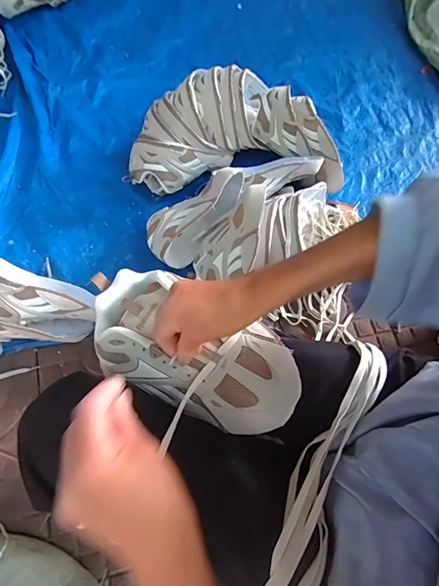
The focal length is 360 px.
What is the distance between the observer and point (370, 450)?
337mm

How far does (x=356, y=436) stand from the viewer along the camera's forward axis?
37.1 centimetres

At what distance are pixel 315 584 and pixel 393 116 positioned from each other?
1.081 m

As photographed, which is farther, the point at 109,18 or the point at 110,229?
the point at 109,18

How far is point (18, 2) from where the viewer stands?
0.958 metres

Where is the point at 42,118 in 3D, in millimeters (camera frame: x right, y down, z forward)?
(-443, -435, 907)

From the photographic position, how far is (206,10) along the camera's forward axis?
1.047 m

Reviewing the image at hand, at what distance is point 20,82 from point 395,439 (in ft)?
3.701

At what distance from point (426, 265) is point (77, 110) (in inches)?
36.77

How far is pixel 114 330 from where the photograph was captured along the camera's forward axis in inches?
14.64

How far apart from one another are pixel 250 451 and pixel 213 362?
0.103 m

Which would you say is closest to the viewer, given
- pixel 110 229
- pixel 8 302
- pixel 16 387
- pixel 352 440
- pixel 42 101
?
pixel 352 440

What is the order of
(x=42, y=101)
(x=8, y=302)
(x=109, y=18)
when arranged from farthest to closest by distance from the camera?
(x=109, y=18)
(x=42, y=101)
(x=8, y=302)

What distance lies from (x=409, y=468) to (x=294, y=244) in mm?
456

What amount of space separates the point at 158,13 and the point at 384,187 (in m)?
0.823

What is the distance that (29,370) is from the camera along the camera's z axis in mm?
712

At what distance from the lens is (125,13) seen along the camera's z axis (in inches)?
41.43

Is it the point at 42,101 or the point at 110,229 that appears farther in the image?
the point at 42,101

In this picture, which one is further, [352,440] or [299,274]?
[352,440]

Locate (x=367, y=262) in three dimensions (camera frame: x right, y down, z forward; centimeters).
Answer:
(12.3, -2.6, 30.2)

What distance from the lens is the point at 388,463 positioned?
0.322 metres

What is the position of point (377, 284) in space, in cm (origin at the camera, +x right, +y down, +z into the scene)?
(14.9, -0.8, 34.3)

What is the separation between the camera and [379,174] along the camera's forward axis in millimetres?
931
